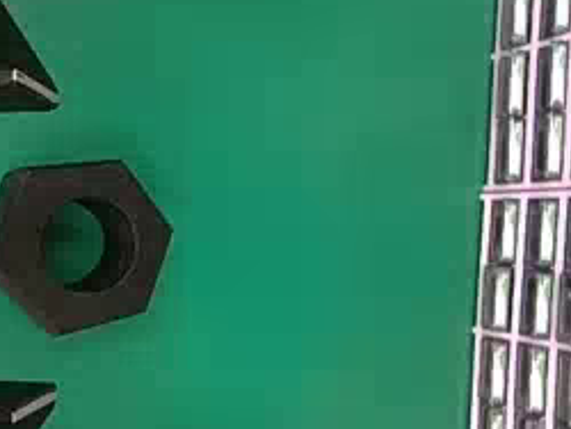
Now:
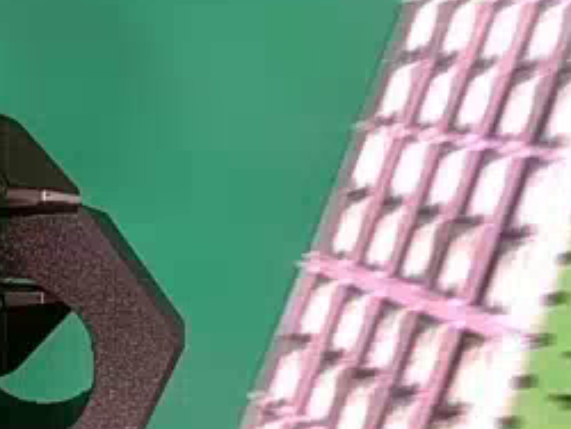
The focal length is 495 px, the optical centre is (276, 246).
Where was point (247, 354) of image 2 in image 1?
[457, 293]
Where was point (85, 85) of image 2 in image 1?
[287, 89]
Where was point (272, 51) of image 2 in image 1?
[403, 19]
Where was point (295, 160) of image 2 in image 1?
[446, 108]
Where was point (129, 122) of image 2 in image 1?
[320, 109]
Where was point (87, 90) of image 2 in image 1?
[289, 92]
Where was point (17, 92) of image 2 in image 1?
[249, 107]
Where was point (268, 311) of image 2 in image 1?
[462, 250]
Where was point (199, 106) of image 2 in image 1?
[363, 82]
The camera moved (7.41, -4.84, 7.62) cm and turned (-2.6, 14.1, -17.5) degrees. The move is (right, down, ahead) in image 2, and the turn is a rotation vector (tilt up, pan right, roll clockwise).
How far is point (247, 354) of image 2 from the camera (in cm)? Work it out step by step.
Same point in image 1: (457, 293)
Lens distortion: small
Corrected for the turn = (457, 293) rotated by (2.6, -14.1, 17.5) degrees = (312, 300)
Shift in x = 312 - 247 = 65 px
Pixels from centre = 312 - 276 = 36 px
Depth = (focal length · move right - pixels from centre · move ahead) / shift = (495 · 7.41 - 36 · 7.62) / 65 = (3667.95 - 274.32) / 65 = 3393.63 / 65 = 52.2 cm
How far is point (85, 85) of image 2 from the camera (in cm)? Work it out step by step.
Same point in image 1: (287, 89)
Lens distortion: small
Corrected for the turn = (287, 89) rotated by (2.6, -14.1, 17.5) degrees = (217, 54)
Shift in x = 217 - 85 = 132 px
Pixels from centre = 217 - 276 = -59 px
Depth = (focal length · move right - pixels from centre · move ahead) / shift = (495 · 7.41 - (-59) · 7.62) / 132 = (3667.95 - (-449.58)) / 132 = 4117.53 / 132 = 31.2 cm
